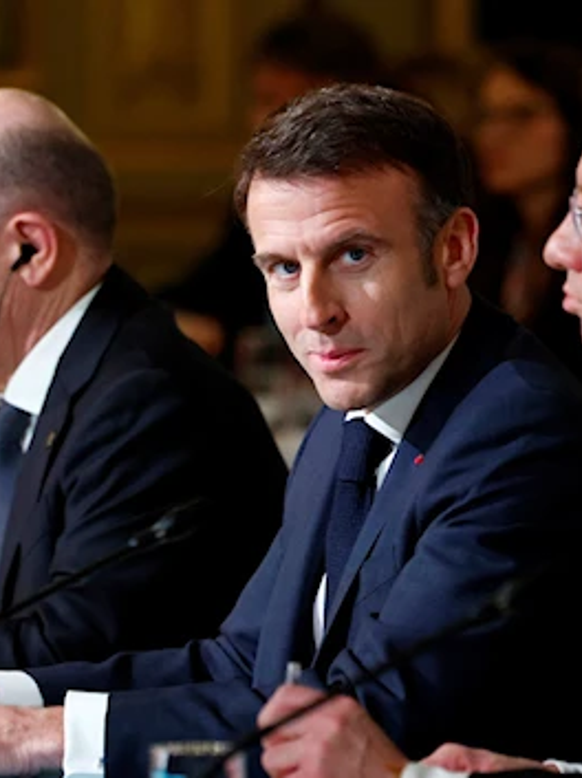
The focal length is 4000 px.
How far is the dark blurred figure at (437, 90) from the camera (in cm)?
1218.7
